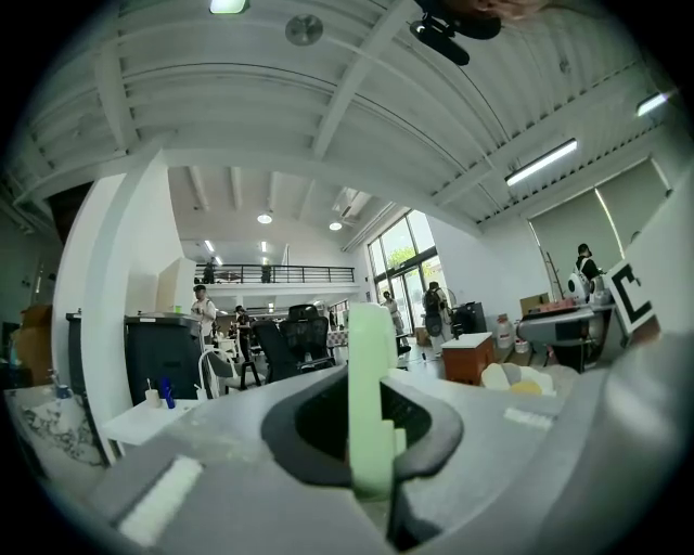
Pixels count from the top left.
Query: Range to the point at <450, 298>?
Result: 3.808 metres
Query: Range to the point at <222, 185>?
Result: 4.475 metres
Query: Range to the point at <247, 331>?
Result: 3.822 metres
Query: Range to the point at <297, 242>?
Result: 6.884 metres
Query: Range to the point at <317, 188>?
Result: 5.392 metres
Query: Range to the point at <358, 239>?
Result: 7.032 metres
